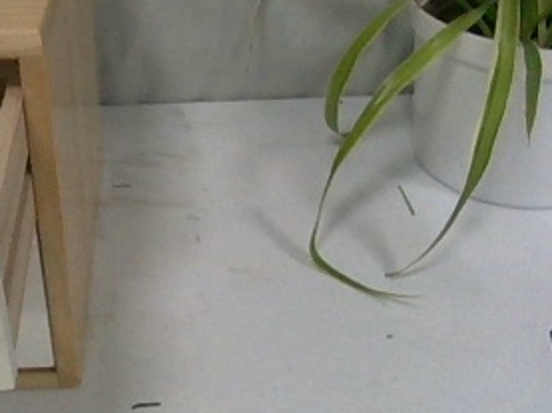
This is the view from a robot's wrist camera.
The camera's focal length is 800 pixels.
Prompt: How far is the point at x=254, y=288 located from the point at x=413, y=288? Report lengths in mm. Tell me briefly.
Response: My estimate is 100 millimetres.

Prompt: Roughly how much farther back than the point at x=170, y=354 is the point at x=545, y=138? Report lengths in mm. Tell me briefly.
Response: Estimated 99 millimetres.

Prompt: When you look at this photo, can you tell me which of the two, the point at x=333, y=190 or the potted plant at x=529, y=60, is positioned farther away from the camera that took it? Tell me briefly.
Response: The point at x=333, y=190 sits farther back.

